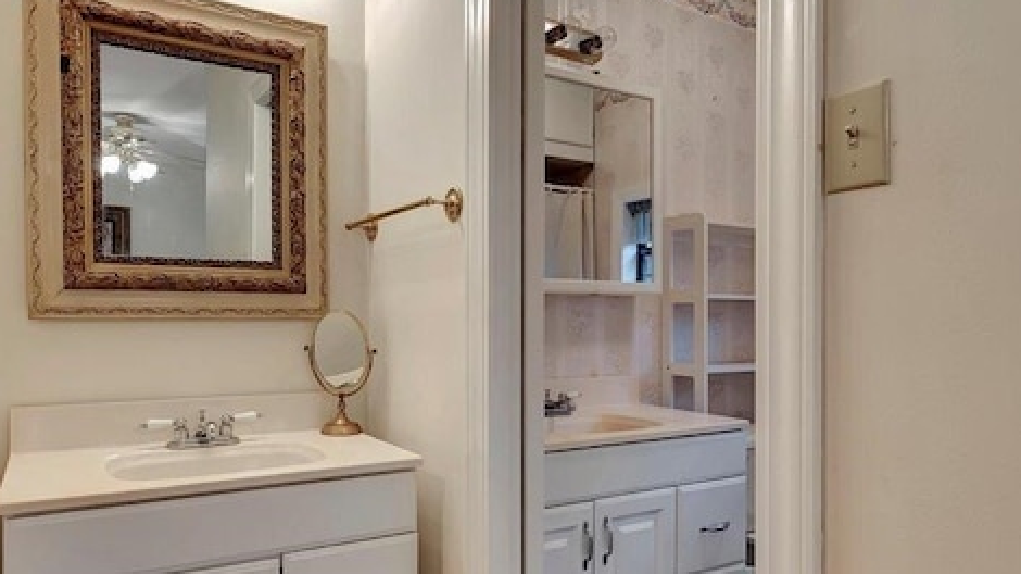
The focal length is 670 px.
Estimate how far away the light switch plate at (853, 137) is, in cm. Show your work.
Edge pixels: (858, 88), (858, 189)
Actual span ≈ 11.3 cm
Apparent span = 189 − 88 = 101 px
Depth = focal length × actual span / apparent span = 670 × 11.3 / 101 = 75.0 cm
